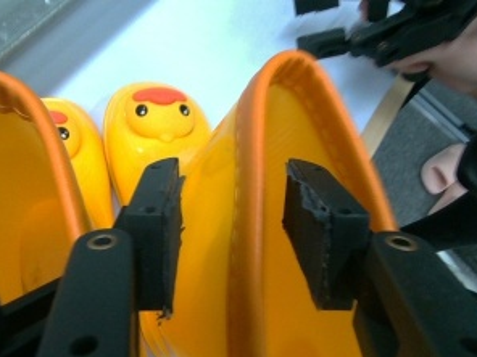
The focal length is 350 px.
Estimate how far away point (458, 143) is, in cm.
125.6
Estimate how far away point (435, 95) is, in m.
1.277
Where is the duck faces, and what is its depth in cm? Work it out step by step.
Location: (160, 113)
Edges: (126, 111), (195, 118)
Size in the image = sqrt((195 - 126)^2 + (118 - 111)^2) = 69 px
Physical size ≈ 4.6 cm
Depth = focal length * physical size / size in the image = 350 * 4.6 / 69 = 23.3 cm
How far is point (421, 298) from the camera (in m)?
0.060
